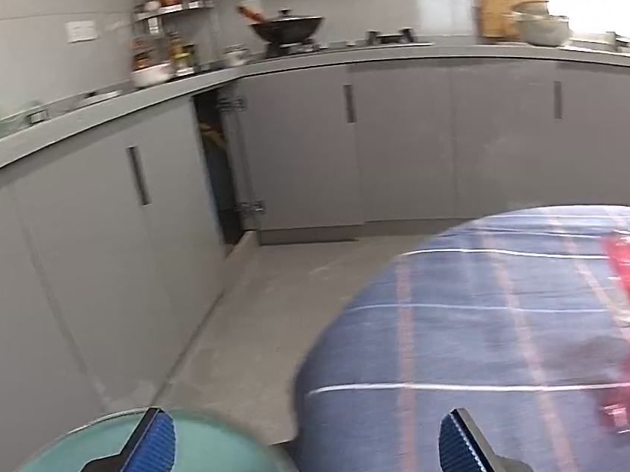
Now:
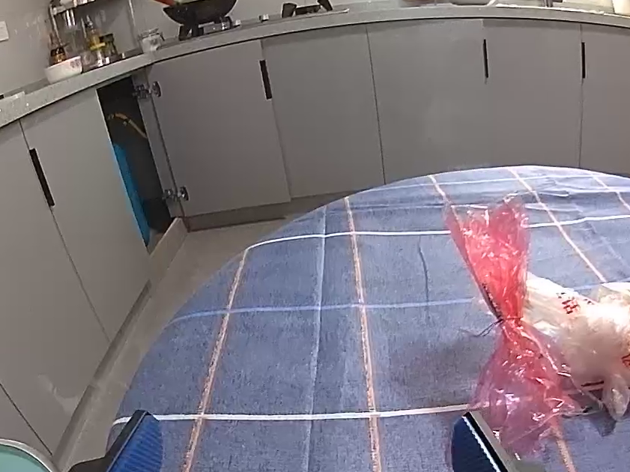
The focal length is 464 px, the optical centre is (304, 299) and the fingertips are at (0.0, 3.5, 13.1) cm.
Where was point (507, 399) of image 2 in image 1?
out of view
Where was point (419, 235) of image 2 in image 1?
[545, 257]
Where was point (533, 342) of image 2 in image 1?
out of view
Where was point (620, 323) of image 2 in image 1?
out of view
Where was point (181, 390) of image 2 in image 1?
[382, 364]
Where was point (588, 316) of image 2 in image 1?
out of view
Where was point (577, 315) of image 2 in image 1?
out of view
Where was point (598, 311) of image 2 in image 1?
out of view
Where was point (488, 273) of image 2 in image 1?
out of view
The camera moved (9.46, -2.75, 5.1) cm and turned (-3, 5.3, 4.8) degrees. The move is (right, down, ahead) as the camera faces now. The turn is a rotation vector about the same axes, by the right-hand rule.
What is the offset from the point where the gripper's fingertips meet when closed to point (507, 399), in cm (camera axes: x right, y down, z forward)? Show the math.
Same point in image 1: out of view, so can't triangulate
Estimated depth ~ 18.3 cm
Right of the camera ~ 8.7 cm
Down from the camera ~ 4.3 cm
Offset = (right, down, depth) - fingertips = (8.7, 4.3, 18.3) - (0.0, 3.5, 13.1) = (8.7, 0.8, 5.2) cm
Between the fingers? no
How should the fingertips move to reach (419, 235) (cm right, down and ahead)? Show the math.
Same point in image 1: (545, 257)
Lens distortion: too large to triangulate
Estimated depth ~ 36.7 cm
Right of the camera ~ 9.3 cm
Down from the camera ~ -5.2 cm
Offset = (right, down, depth) - fingertips = (9.3, -5.2, 36.7) - (0.0, 3.5, 13.1) = (9.3, -8.7, 23.6) cm
Between the fingers? no
